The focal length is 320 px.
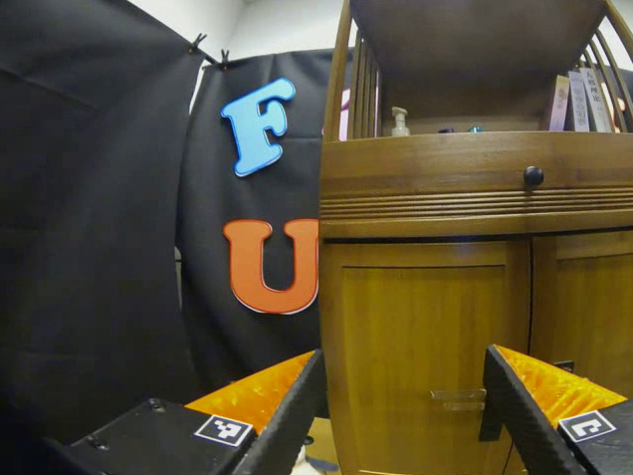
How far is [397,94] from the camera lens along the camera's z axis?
0.740 meters

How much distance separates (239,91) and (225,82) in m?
0.080

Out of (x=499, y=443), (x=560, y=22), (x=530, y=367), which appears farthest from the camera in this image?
(x=560, y=22)

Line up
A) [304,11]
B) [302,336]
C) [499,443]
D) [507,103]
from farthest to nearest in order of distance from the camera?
[304,11]
[302,336]
[507,103]
[499,443]

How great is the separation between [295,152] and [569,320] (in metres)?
0.803

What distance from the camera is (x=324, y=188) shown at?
405mm

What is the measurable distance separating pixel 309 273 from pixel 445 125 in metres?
0.552

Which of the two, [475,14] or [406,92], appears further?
[406,92]

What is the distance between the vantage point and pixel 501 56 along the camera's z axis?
551 millimetres

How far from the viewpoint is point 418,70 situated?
0.674 metres

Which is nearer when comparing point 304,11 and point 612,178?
point 612,178

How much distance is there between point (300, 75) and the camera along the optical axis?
89.4 cm

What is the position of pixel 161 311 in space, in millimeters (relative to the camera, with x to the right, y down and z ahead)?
(-431, 224, 773)

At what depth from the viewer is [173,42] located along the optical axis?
73.6 cm

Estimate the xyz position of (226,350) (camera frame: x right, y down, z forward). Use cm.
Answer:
(-29.0, 37.7, 88.7)

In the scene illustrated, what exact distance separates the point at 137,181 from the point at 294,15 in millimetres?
1306

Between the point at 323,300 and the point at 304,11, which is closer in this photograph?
the point at 323,300

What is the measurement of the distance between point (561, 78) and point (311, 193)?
716mm

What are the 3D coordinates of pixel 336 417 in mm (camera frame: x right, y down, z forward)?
(8, 294, 395)

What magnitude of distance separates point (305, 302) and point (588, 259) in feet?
2.252

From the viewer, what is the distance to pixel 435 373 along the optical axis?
34.8cm

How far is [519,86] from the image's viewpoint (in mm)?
627

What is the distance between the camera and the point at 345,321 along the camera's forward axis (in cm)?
38.5
